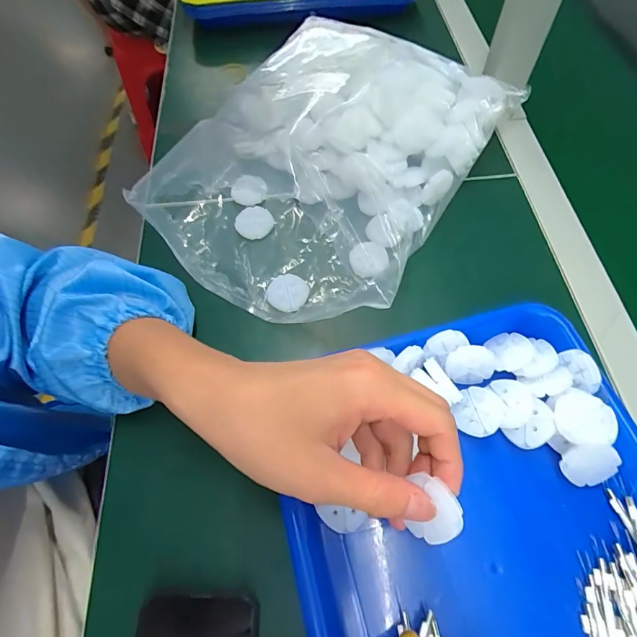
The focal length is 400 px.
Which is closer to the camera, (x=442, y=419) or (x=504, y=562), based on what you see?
(x=442, y=419)

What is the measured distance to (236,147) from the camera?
42.3 cm

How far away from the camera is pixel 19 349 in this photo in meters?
0.304

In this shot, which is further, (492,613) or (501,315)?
(501,315)

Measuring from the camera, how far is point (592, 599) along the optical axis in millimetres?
246

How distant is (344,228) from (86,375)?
25.7 cm

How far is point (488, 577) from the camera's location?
0.256 meters

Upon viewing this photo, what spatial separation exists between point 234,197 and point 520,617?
1.376 feet

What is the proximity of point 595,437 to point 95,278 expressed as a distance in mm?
354

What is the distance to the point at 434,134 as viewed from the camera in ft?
1.301

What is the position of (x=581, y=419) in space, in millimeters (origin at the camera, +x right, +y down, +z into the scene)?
(176, 67, 267)

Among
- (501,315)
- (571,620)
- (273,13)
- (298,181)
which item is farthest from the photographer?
(273,13)

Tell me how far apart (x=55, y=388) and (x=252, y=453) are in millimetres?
178

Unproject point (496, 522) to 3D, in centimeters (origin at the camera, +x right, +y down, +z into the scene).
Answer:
(11.9, 13.7, 27.0)

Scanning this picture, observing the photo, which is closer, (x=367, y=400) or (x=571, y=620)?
(x=367, y=400)

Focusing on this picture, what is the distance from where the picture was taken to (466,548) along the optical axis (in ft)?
0.863

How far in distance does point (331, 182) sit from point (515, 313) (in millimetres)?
222

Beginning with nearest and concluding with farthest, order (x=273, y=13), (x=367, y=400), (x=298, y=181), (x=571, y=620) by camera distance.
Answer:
1. (x=367, y=400)
2. (x=571, y=620)
3. (x=298, y=181)
4. (x=273, y=13)

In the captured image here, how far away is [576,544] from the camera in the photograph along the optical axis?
0.261m

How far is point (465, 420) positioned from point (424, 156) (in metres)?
0.267

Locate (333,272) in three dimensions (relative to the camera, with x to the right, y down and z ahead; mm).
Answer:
(15, -44, 377)

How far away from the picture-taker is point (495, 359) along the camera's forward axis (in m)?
0.301

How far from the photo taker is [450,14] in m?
1.077
